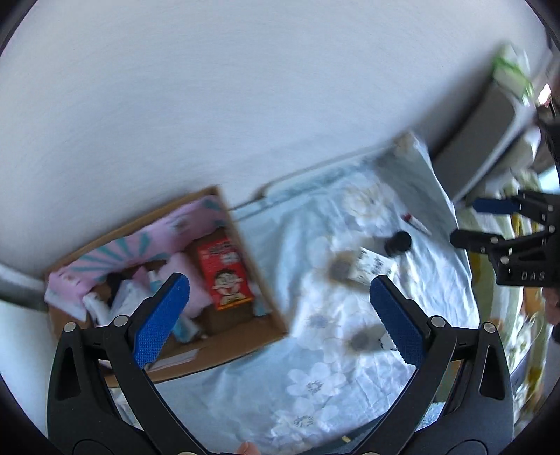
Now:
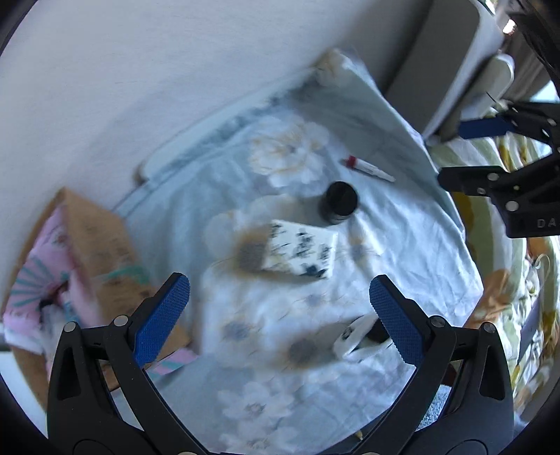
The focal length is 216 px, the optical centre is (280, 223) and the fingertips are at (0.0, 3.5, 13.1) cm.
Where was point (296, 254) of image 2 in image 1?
[372, 271]
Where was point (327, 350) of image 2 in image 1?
[377, 341]
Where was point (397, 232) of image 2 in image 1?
[428, 269]
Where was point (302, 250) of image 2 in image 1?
[376, 270]
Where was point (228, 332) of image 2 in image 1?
[312, 321]
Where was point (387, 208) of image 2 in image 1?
[425, 252]
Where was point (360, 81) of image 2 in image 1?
[422, 160]
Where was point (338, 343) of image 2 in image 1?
[385, 337]
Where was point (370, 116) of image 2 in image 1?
[424, 187]
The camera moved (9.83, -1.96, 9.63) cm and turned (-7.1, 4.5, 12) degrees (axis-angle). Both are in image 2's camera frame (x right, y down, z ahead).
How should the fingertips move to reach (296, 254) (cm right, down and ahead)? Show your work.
In image 1: (372, 271)
Lens distortion: too large to triangulate
Depth ~ 19.4 cm
Right of the camera = (x - centre x) * depth / focal length = (296 - 280) * 19.4 / 216 = 1.4 cm
Down from the camera = (y - centre y) * depth / focal length = (254 - 223) * 19.4 / 216 = 2.8 cm
From the fingertips = (right, down, depth) - fingertips = (1.4, 2.8, 19.4) - (0.0, 3.5, 13.1) = (1.4, -0.7, 6.3) cm
Is that point where the fingertips would close? no
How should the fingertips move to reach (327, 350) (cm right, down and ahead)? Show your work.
In image 1: (377, 341)
Lens distortion: too large to triangulate
Depth ~ 18.8 cm
Right of the camera ~ 4.7 cm
Down from the camera ~ 12.9 cm
From the fingertips = (right, down, depth) - fingertips = (4.7, 12.9, 18.8) - (0.0, 3.5, 13.1) = (4.7, 9.4, 5.7) cm
Is that point where the fingertips would close? no
